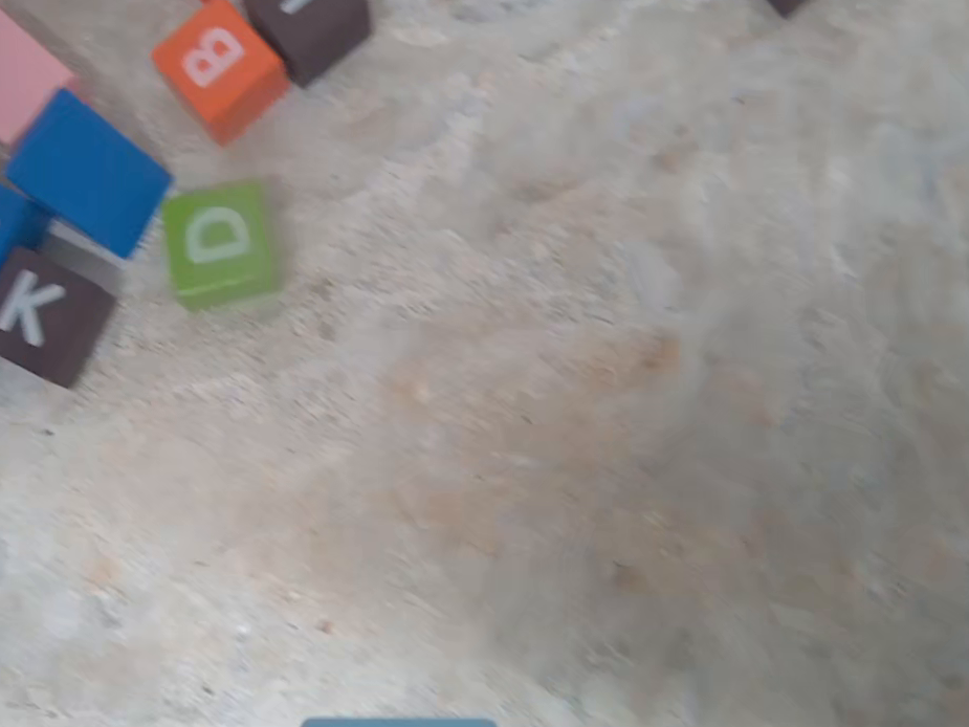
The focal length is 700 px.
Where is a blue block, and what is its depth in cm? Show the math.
Location: (83, 172)
Edges: (61, 218), (121, 133)
Span in the image = √((121 - 61)² + (218 - 133)²) = 104 px
True span ≈ 3.0 cm
Distance from the camera = focal length · true span / span in the image = 700 · 3.0 / 104 = 20.2 cm
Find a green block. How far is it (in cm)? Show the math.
Location: (215, 224)
Edges: (169, 253), (269, 237)
Span in the image = √((269 - 169)² + (253 - 237)²) = 101 px
True span ≈ 3.1 cm
Distance from the camera = focal length · true span / span in the image = 700 · 3.1 / 101 = 21.5 cm
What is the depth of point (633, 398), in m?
0.217
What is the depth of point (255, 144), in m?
0.235
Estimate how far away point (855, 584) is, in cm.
20.6
